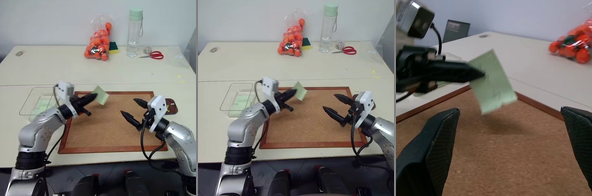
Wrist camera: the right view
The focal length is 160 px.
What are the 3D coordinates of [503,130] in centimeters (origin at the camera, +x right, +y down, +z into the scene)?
(1.5, 5.1, 25.0)

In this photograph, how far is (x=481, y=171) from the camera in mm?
194

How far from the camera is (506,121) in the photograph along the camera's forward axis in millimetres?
266

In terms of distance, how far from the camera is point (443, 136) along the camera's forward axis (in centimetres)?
7.4

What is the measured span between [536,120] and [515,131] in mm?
44

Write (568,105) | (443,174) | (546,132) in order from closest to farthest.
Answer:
(443,174), (546,132), (568,105)

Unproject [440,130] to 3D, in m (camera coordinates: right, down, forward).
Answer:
(-0.024, 0.015, 0.071)

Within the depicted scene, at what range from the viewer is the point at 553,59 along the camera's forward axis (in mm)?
515

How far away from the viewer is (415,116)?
0.297 metres

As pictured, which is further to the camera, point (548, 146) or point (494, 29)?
point (494, 29)

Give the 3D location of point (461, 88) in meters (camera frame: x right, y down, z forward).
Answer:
(-0.079, -0.024, 0.387)

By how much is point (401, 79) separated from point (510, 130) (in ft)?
0.552

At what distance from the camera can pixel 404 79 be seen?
19.5cm

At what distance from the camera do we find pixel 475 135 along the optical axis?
0.243 m

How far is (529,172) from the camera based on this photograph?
0.189 metres

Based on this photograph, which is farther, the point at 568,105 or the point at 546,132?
the point at 568,105

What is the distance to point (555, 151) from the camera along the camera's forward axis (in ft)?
0.692

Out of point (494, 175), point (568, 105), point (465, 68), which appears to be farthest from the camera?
point (568, 105)

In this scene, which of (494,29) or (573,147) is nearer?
(573,147)

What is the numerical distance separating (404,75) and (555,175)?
22.0cm

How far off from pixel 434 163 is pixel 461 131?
0.193m

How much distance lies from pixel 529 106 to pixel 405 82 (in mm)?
205

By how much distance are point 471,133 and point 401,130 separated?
0.406 ft
